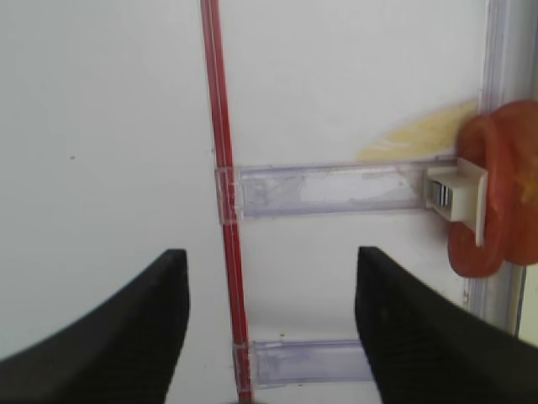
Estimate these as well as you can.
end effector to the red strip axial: 0.15m.
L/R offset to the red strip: Left: 0.03m.
